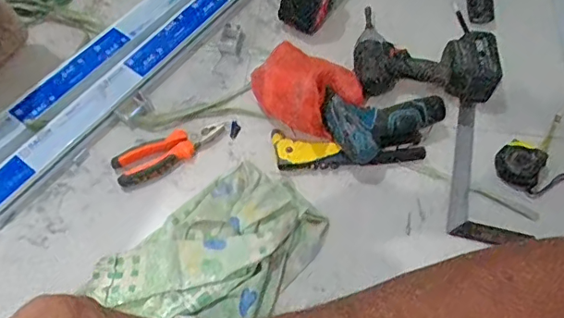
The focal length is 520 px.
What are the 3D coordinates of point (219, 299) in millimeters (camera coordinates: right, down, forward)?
(-92, 206, 764)

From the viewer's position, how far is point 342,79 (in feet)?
2.87

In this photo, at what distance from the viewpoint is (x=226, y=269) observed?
0.78m

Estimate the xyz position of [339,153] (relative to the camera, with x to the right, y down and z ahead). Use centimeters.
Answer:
(9.6, -0.8, 85.8)

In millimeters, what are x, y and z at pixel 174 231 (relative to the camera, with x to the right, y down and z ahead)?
(-167, 113, 806)

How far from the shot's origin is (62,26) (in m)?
1.01

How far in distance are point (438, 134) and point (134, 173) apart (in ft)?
1.70

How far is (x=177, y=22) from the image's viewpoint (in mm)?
981

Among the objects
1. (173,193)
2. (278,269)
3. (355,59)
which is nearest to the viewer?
(278,269)

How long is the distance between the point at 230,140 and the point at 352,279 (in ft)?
1.00

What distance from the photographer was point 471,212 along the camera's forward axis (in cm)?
82.8

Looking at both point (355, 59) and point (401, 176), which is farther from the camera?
point (355, 59)

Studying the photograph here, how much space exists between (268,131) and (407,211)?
0.886 feet

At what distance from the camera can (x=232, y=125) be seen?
0.90 m

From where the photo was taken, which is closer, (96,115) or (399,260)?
(399,260)

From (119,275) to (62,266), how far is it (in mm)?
116

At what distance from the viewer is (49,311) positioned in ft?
0.64

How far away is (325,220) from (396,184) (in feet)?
0.43

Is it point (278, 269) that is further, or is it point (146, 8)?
point (146, 8)

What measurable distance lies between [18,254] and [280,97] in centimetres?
48.3

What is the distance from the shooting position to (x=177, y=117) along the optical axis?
90.3cm

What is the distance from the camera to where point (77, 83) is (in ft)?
3.01

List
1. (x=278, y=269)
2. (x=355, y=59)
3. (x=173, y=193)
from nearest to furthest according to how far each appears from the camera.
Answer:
(x=278, y=269), (x=173, y=193), (x=355, y=59)
